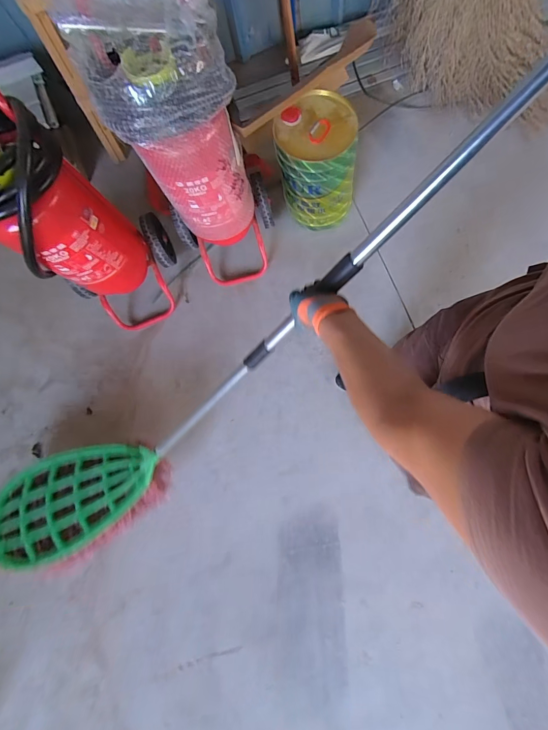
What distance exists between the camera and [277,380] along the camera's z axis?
53.85 inches

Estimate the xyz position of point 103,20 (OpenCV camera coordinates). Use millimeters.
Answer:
(-360, -741, 712)

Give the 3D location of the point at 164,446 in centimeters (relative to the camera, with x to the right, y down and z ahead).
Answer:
(-28.9, 20.8, 105.6)

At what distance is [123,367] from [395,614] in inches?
51.20

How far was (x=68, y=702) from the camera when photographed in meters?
1.385

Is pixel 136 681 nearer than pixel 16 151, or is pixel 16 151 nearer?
pixel 16 151

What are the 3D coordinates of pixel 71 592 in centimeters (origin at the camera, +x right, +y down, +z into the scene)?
(-67.3, 75.1, 140.7)

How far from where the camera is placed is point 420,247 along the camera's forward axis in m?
1.334

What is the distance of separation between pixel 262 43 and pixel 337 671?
2369 millimetres

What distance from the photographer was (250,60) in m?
1.453

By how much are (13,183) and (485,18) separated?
173.7cm

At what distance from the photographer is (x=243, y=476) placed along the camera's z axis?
4.538 feet

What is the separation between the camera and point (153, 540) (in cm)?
141.7

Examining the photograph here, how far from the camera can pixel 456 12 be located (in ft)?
3.765

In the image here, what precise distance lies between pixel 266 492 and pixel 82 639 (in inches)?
29.62

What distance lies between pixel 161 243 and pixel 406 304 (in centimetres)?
96.8

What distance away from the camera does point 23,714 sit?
4.641 feet

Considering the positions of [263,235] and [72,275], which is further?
[263,235]

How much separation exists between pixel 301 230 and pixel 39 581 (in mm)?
1578

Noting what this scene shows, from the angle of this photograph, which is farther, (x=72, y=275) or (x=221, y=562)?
(x=221, y=562)

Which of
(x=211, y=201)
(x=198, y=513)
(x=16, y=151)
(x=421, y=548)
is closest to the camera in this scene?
(x=16, y=151)

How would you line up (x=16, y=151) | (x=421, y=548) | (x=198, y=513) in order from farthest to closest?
(x=198, y=513), (x=421, y=548), (x=16, y=151)

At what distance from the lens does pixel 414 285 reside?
4.392ft
